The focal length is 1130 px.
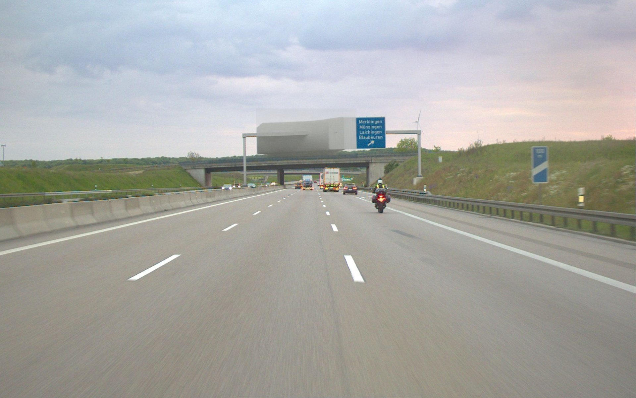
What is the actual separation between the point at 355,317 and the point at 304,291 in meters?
2.96

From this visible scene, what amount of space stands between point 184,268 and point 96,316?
7005 millimetres

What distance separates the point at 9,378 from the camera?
28.5ft

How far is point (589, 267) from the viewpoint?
20104mm

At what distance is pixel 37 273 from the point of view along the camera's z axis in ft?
59.4

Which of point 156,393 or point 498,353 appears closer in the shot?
point 156,393

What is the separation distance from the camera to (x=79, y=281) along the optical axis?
55.0 ft

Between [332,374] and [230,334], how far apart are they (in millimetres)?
2456

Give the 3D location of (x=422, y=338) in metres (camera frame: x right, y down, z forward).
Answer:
(1.04, 1.38, 11.05)

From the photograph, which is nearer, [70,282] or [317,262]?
[70,282]

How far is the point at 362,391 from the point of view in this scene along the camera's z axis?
8220 mm

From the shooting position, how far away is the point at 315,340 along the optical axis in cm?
1097

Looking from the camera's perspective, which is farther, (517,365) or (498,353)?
(498,353)

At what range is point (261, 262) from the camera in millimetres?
20894

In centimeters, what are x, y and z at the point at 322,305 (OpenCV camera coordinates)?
(8, 134, 1394)

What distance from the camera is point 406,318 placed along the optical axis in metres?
12.7

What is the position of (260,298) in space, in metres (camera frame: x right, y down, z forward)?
(-0.72, 1.33, 14.73)

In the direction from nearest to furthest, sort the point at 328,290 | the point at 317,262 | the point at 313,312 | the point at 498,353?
1. the point at 498,353
2. the point at 313,312
3. the point at 328,290
4. the point at 317,262

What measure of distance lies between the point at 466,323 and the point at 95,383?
5121 mm

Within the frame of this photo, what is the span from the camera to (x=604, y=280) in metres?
17.6

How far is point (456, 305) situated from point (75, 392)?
22.4 feet

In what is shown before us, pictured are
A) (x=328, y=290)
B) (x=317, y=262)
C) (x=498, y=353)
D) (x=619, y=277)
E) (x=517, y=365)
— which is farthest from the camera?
(x=317, y=262)

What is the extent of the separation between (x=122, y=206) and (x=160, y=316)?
31.6 meters
